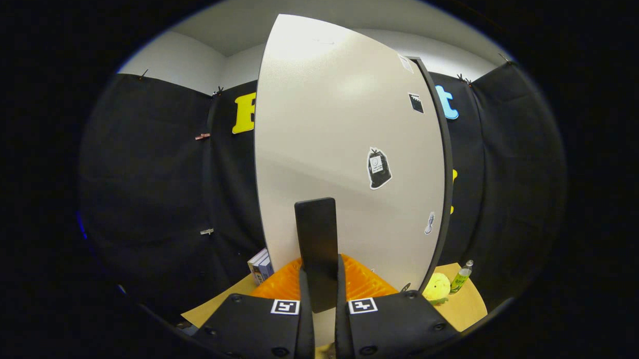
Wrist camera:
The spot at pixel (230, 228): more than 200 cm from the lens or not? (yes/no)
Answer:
No.
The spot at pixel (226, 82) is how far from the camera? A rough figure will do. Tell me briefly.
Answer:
Approximately 102 cm.
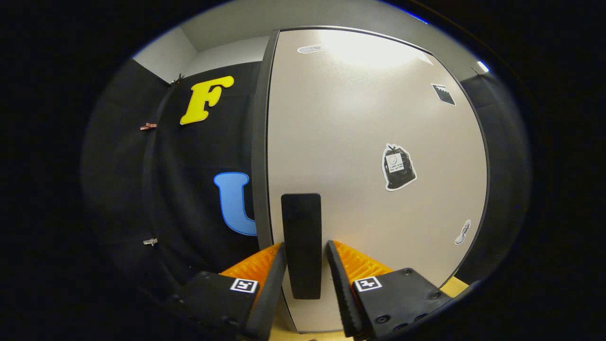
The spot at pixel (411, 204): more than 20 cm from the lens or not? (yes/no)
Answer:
No.
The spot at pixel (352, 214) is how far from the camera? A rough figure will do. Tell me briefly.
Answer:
Approximately 13 cm.
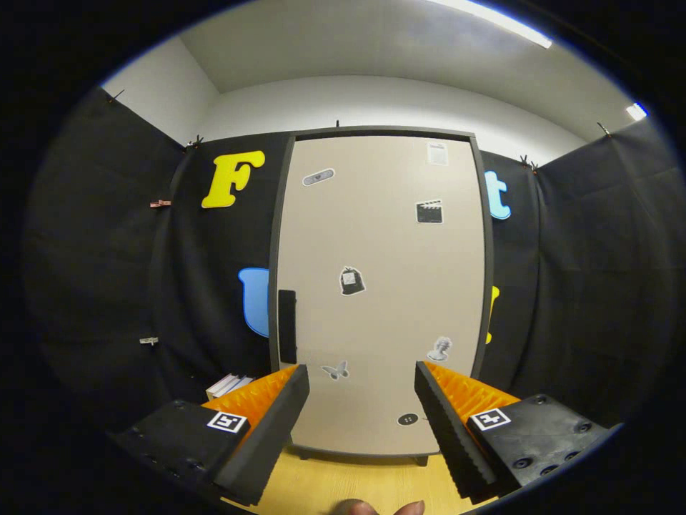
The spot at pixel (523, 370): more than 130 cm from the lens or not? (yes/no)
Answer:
No.
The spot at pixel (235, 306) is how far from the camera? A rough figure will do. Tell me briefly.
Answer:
Approximately 86 cm.
